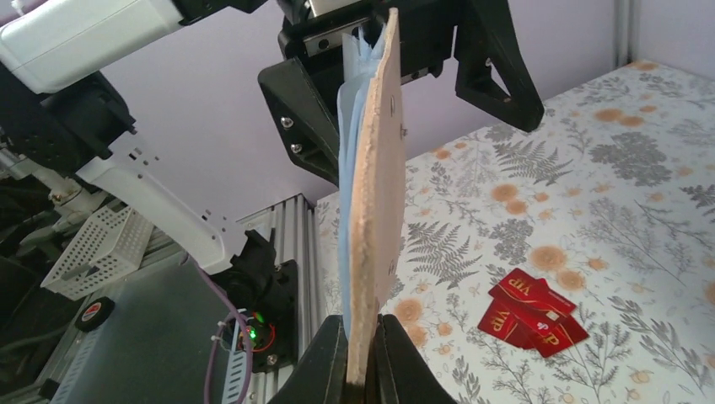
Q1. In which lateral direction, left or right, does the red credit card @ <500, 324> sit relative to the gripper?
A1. Right.

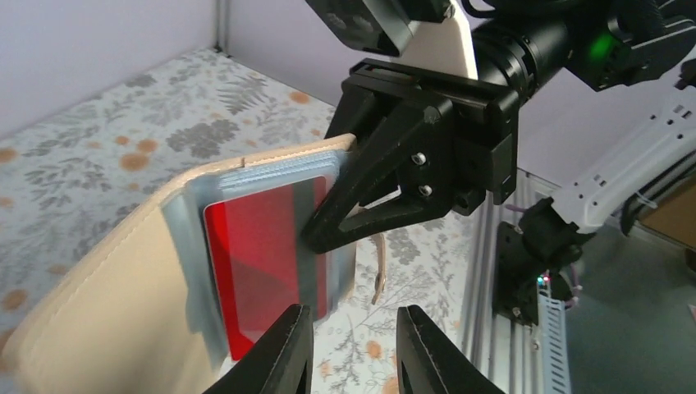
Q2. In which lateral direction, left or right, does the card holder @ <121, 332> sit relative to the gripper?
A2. Left.

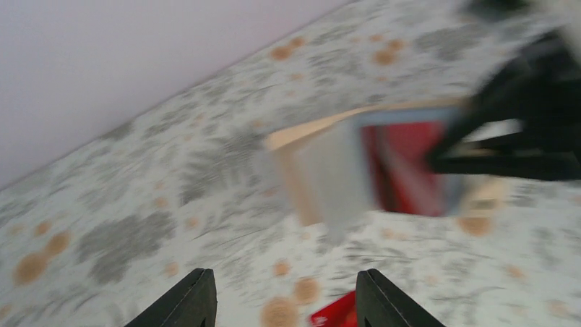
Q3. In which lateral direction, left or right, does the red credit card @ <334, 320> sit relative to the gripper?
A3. Right.

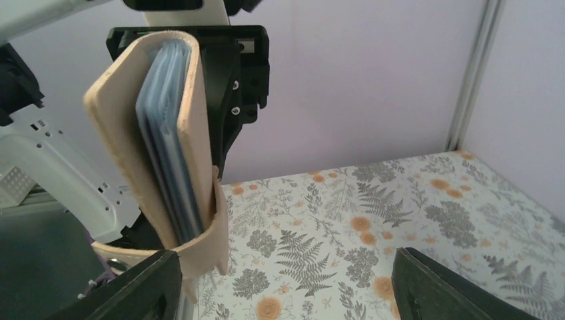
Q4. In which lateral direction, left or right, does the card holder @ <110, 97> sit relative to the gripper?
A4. Left.

